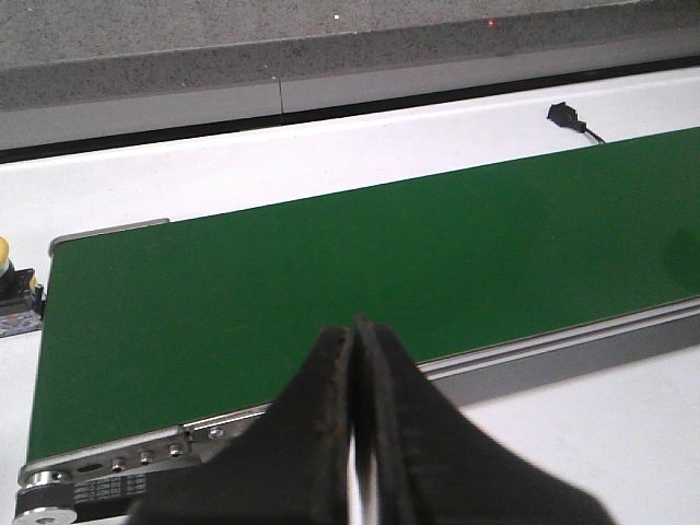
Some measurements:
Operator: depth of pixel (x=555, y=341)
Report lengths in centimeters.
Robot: 32.3
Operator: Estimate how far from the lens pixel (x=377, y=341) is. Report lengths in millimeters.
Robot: 106
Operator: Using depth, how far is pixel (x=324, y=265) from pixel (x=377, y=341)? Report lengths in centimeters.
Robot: 24.7
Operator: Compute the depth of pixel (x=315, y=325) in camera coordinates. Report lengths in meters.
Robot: 0.321
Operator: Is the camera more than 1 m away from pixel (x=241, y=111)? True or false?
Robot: False.
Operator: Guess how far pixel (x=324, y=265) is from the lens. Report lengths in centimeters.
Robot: 35.2
